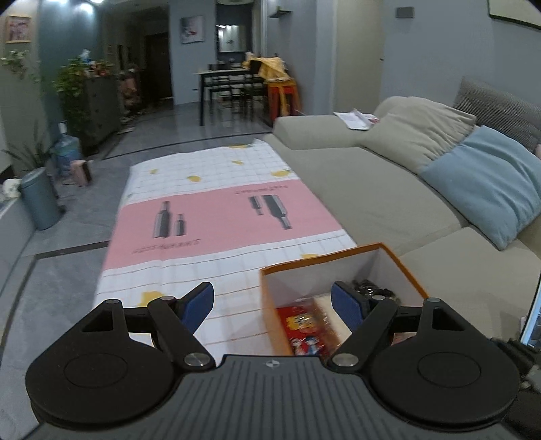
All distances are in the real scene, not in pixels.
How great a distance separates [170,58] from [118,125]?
6.387ft

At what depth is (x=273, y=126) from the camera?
114.58 inches

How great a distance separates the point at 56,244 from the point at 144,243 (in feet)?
3.900

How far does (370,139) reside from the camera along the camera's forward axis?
3.417ft

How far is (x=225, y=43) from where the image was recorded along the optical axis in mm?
4139

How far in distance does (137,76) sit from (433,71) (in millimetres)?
5616

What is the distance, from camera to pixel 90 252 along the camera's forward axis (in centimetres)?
111.1

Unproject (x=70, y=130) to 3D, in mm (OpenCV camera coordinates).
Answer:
(-2374, -1146, 2096)

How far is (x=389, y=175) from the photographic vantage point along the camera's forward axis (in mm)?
846

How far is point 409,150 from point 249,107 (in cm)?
364.1

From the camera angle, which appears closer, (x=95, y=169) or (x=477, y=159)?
(x=477, y=159)

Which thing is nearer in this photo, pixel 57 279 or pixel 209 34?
pixel 57 279

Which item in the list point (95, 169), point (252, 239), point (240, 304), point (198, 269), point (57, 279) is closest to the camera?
point (240, 304)

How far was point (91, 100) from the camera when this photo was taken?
7.180 feet

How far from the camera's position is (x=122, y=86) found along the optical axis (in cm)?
395.4

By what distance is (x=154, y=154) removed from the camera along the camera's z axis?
2294mm

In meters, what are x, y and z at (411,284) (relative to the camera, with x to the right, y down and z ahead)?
(0.208, 0.084, 0.330)

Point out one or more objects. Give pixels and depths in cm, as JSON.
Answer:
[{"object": "orange-rimmed box", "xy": [405, 270], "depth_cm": 34.2}]
